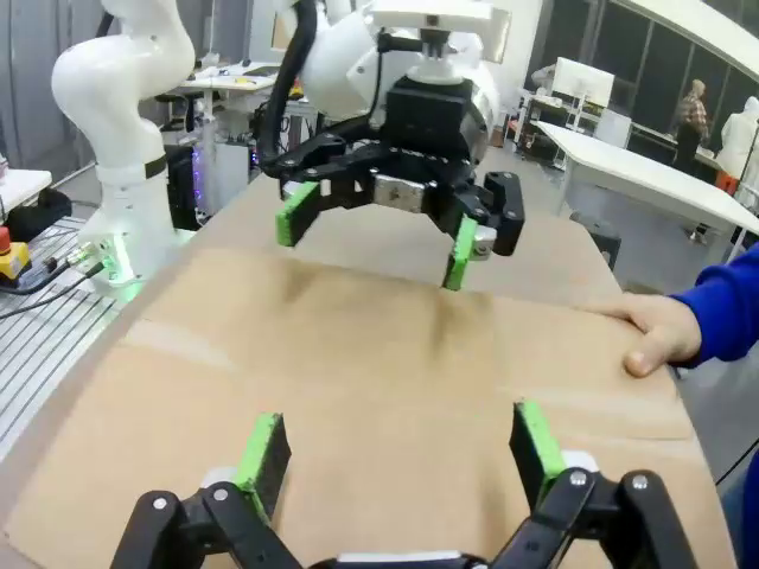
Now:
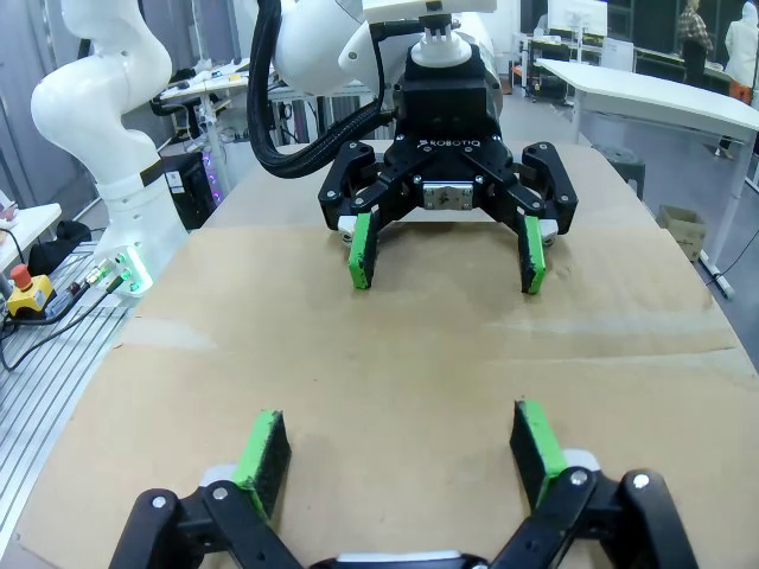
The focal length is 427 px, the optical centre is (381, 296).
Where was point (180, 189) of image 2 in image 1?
[166, 180]
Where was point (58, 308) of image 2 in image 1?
[32, 281]
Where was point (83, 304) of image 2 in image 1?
[58, 282]
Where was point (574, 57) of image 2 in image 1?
[571, 122]
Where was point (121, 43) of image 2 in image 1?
[152, 27]
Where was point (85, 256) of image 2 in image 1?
[67, 232]
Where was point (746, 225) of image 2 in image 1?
hidden
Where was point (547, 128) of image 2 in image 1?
[528, 184]
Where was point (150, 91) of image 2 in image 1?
[170, 82]
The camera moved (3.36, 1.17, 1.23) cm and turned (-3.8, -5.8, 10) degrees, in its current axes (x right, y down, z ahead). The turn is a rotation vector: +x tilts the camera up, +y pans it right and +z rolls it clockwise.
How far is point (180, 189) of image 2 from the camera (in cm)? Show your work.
In image 1: (166, 180)
Lens distortion: too large to triangulate
Depth by eye: about 177.9 cm
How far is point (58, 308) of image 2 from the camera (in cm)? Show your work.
In image 1: (32, 281)
Lens distortion: too large to triangulate
Depth by eye: about 60.3 cm
